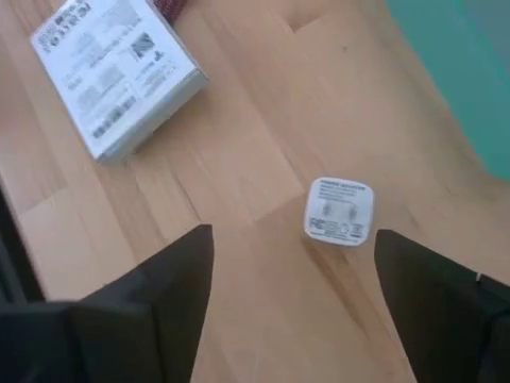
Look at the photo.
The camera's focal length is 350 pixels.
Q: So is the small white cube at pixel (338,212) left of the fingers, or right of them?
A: right
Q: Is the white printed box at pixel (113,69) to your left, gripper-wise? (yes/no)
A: yes
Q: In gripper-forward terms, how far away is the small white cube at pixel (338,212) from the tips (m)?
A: 0.063 m
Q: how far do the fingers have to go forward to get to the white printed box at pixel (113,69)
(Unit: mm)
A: 134 mm
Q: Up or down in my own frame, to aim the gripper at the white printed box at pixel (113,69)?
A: up
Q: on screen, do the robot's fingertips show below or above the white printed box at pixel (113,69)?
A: below
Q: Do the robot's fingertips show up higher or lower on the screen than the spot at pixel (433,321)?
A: higher
